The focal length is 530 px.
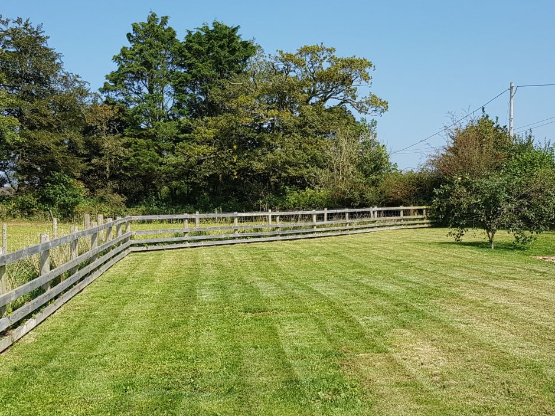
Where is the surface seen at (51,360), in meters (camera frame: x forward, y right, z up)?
(5.46, -2.34, -1.59)

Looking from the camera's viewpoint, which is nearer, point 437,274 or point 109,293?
point 109,293

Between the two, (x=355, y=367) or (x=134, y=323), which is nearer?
(x=355, y=367)

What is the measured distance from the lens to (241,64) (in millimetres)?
47945

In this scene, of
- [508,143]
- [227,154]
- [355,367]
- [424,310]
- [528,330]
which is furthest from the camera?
[227,154]

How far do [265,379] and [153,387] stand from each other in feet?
3.24

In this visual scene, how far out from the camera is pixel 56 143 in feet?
122

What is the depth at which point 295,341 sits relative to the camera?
19.4 feet

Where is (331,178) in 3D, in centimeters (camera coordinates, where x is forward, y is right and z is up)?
(3342, 344, 188)

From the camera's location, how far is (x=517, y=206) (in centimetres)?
1705

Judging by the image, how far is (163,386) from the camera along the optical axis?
4.66m

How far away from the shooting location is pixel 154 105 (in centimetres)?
4391

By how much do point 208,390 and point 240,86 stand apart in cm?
3741

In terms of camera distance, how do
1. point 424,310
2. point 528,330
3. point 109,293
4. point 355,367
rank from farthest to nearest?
point 109,293
point 424,310
point 528,330
point 355,367

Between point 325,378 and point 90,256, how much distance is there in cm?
705

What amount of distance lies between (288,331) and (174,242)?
41.9 feet

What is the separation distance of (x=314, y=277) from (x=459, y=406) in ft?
21.7

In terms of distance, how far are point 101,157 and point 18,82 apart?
8.11 meters

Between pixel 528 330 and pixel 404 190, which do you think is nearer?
pixel 528 330

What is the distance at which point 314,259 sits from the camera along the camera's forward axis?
13749 millimetres

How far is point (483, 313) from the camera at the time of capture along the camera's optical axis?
7265mm

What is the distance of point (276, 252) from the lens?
1585cm

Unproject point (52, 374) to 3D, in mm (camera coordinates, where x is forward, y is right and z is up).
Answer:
(5016, -2145, -1592)
